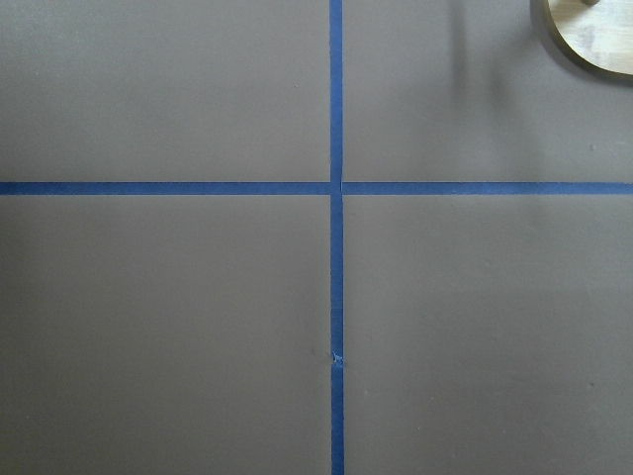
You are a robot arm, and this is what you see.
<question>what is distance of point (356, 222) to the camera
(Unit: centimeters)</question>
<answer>Roughly 35.8 cm from the viewpoint.</answer>
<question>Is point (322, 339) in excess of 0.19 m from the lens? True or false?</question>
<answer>True.</answer>
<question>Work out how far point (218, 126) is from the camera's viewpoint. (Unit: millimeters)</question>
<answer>352 mm, roughly.</answer>
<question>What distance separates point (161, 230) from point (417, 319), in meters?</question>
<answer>Around 0.210 m.</answer>
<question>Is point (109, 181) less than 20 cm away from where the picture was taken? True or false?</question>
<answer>False.</answer>
